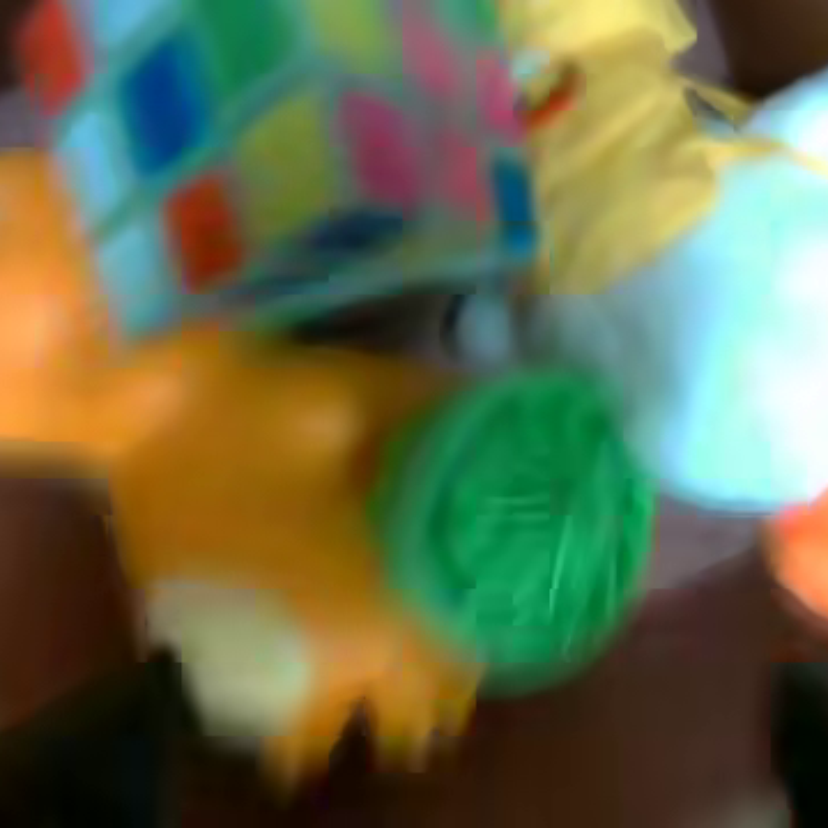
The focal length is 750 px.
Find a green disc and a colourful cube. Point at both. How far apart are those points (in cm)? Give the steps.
Green disc: at (511, 527), depth ≈ 13.8 cm
Colourful cube: at (293, 139), depth ≈ 10.2 cm
Offset across the image ≈ 6.7 cm
Depth offset = 13.8 - 10.2 = 3.6 cm
Straight-line distance = √(offset across the image² + depth offset²) = √(6.7² + 3.6²) = 7.6 cm
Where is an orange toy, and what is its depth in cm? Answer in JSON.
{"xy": [134, 438], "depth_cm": 14.2}
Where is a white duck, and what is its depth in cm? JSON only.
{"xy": [750, 366], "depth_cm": 13.1}
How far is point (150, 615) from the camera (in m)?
0.15
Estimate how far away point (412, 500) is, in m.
0.13
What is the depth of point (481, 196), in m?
0.12
